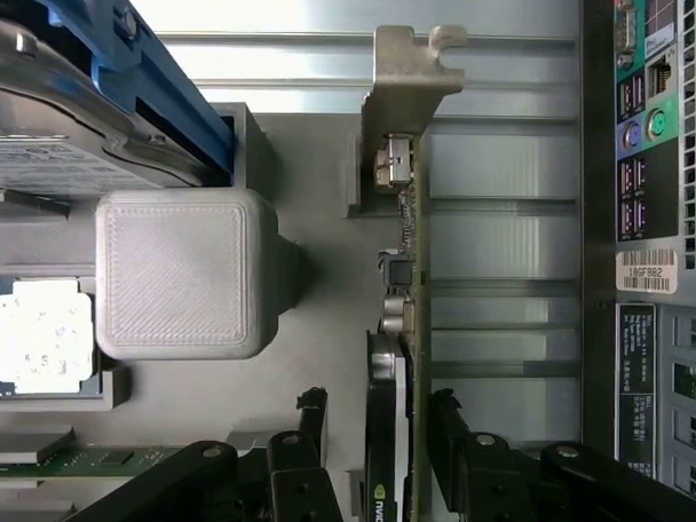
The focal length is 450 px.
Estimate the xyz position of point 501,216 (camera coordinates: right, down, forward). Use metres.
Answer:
(0.075, -0.021, 0.219)

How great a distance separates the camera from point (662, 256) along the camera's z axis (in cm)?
17.2

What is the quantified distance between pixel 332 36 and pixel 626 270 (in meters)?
0.175

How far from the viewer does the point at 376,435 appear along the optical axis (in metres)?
0.137

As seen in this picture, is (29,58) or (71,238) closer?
(29,58)

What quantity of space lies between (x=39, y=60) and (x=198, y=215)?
0.040 m

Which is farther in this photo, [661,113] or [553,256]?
[553,256]

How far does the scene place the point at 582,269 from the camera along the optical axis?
0.203 meters

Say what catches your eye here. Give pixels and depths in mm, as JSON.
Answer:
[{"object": "gpu", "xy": [389, 469], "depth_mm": 137}, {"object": "grey tray", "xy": [315, 148], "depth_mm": 217}]

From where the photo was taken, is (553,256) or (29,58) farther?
(553,256)

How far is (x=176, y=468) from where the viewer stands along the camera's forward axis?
0.298ft

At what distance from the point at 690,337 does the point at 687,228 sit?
53 millimetres

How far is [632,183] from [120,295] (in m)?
0.202

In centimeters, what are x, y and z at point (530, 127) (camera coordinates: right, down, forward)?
(8.9, -6.5, 22.0)

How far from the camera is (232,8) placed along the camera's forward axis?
0.222 meters

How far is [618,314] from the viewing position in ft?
0.660

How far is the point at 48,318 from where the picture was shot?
19.7 centimetres

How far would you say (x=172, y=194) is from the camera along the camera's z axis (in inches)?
2.89
